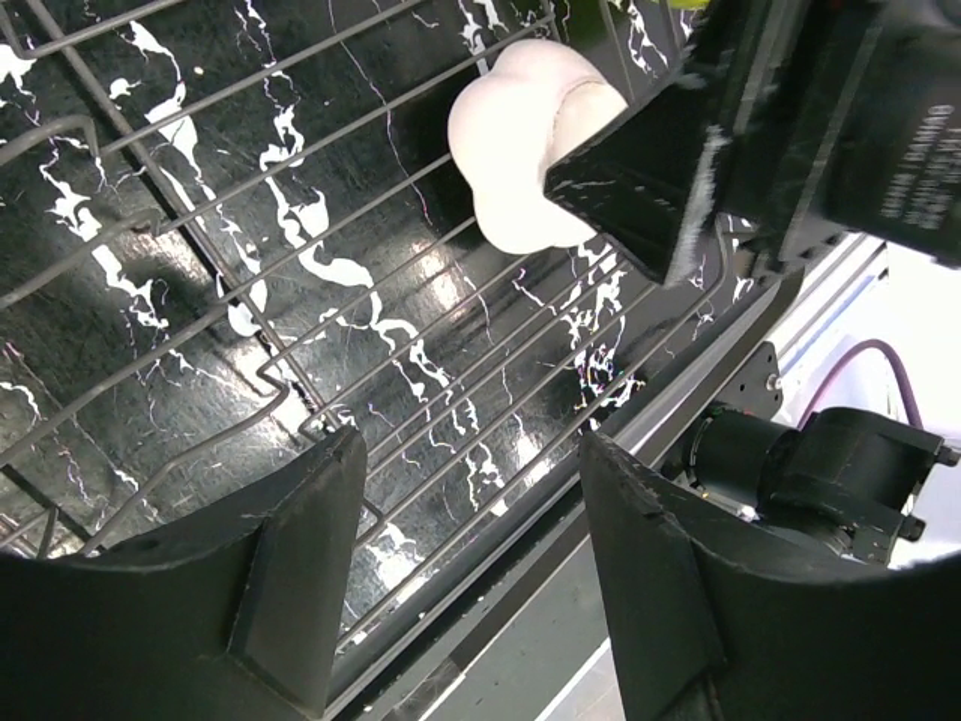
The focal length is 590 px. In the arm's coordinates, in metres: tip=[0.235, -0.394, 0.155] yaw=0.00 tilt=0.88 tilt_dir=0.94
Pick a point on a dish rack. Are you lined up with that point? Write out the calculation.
Dish rack: at (608, 352)
Spot straight below the gripper: (294, 356)
Offset right in the image ≈ 0.201 m
Offset up in the image ≈ -0.015 m
Image right, in the arm's axes = (cos(yaw), sin(yaw)) = (cos(0.00), sin(0.00)) = (1.000, 0.000)
Image up, in the arm's axes = (-sin(yaw), cos(yaw)) = (0.000, 1.000)
Move = offset right · image right + offset up · image up = 0.201 · (1.000, 0.000) + (-0.015) · (0.000, 1.000) = (0.201, -0.015) m
Goal = tip + move = (0.235, -0.394) + (0.201, -0.015) = (0.436, -0.409) m
Length of the move = √(0.201² + (-0.015)²) = 0.202 m
Lined up (within 0.02 m)? 0.202 ≥ 0.02, so no
